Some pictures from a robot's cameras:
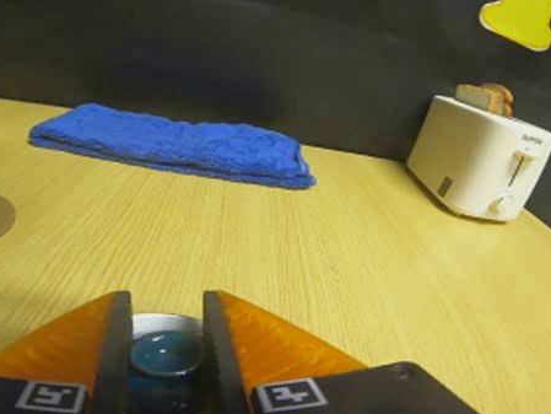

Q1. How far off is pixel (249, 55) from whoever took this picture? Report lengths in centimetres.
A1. 54.4cm.

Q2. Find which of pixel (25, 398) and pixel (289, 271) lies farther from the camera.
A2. Pixel (289, 271).

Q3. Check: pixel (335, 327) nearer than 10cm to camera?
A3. No.

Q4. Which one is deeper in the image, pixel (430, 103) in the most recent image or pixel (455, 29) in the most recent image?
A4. Pixel (430, 103) in the most recent image.

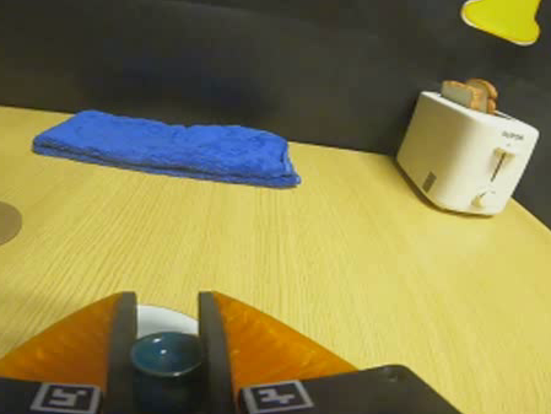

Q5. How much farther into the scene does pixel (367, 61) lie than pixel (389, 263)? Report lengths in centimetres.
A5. 19.0cm.

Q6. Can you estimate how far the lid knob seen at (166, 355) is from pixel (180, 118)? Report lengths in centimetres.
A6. 57.9cm.

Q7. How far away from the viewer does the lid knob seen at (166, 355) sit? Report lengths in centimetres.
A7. 11.1cm.

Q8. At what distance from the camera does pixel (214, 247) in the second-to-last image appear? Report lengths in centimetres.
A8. 32.7cm.

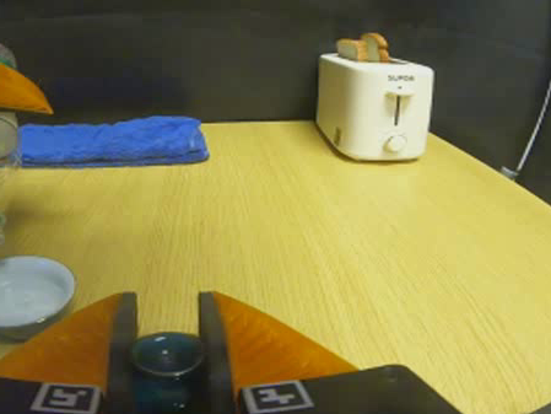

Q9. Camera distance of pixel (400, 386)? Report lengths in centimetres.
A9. 8.1cm.

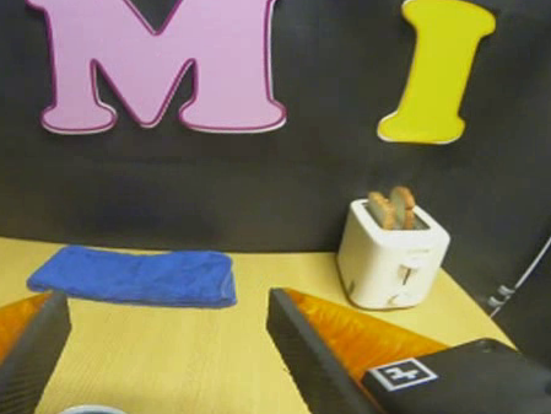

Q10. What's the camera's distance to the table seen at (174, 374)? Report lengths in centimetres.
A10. 47.3cm.

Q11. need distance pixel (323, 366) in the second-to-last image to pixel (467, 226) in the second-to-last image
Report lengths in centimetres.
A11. 37.0cm.

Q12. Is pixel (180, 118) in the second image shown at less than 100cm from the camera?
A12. Yes.

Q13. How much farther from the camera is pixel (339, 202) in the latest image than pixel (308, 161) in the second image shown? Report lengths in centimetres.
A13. 9.6cm.

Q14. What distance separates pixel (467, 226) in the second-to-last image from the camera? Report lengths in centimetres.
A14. 40.8cm.

